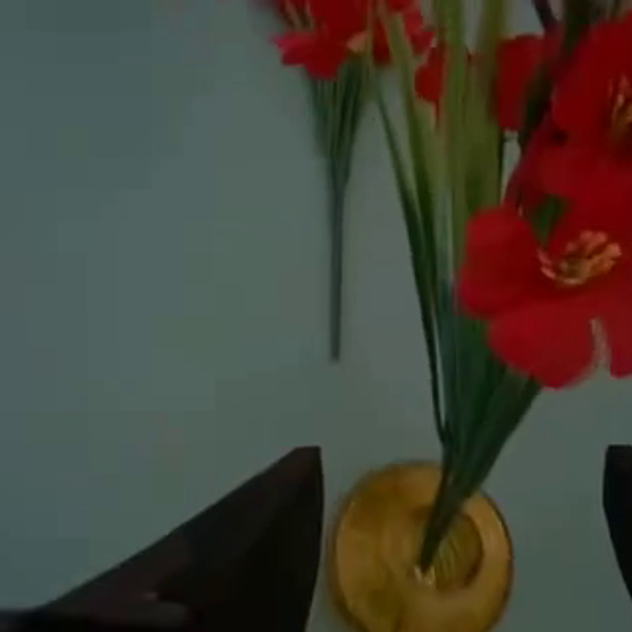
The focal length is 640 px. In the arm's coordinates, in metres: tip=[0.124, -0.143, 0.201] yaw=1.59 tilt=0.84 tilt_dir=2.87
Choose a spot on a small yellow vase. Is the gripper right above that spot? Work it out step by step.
Small yellow vase: at (421, 561)
Spot straight below the gripper: (327, 570)
Error right in the image: about 0.028 m
Error up in the image: about 0.001 m
Image right, in the arm's axes = (cos(yaw), sin(yaw)) = (cos(1.59), sin(1.59)) = (-0.019, 1.000)
Image up, in the arm's axes = (-sin(yaw), cos(yaw)) = (-1.000, -0.019)
Move = error right * image right + error up * image up = 0.028 * (-0.019, 1.000) + 0.001 * (-1.000, -0.019) = (-0.002, 0.028) m
Target = tip + move = (0.124, -0.143) + (-0.002, 0.028) = (0.122, -0.115) m
Distance to move = sqrt((-0.002)^2 + 0.028^2) = 0.028 m
Lined up (within 0.02 m)? 0.028 >= 0.02, so no
